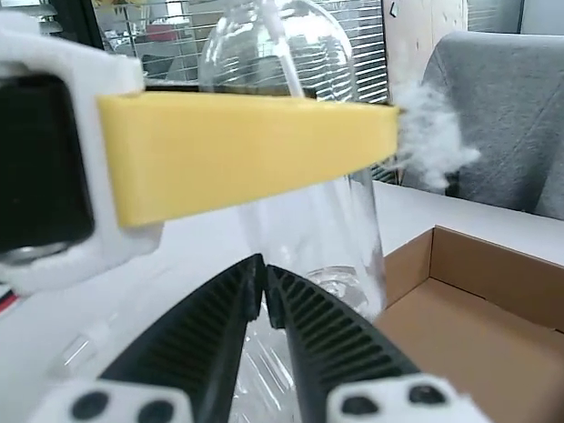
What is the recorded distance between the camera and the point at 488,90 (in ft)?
1.419

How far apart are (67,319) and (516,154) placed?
1.540 ft

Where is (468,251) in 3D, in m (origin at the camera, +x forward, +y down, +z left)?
(0.312, 0.031, -0.143)

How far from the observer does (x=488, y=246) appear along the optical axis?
0.297 meters

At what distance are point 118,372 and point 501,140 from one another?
463 mm

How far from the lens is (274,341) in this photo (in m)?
0.311

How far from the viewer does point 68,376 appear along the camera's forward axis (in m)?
0.304

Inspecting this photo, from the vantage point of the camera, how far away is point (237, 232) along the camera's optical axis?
473mm

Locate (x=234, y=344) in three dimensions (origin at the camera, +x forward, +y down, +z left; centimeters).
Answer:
(10.1, 3.3, 1.2)

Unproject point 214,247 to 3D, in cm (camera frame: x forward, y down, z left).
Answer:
(44.7, 3.9, 7.3)

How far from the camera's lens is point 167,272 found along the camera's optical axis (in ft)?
1.347

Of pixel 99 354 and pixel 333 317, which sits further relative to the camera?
pixel 99 354

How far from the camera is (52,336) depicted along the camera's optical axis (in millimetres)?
345

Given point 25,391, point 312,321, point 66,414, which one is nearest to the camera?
point 66,414

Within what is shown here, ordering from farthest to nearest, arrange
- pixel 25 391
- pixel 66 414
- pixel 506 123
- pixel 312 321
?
pixel 506 123 → pixel 25 391 → pixel 312 321 → pixel 66 414

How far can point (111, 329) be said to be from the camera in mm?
344

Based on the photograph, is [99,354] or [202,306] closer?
[202,306]

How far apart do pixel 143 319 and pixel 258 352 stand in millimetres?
111

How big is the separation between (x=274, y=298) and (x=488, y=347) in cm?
22.9

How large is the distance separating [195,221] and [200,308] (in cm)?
41.3

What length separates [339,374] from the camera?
0.281ft

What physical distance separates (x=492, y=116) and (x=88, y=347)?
17.67 inches

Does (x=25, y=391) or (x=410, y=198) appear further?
(x=410, y=198)
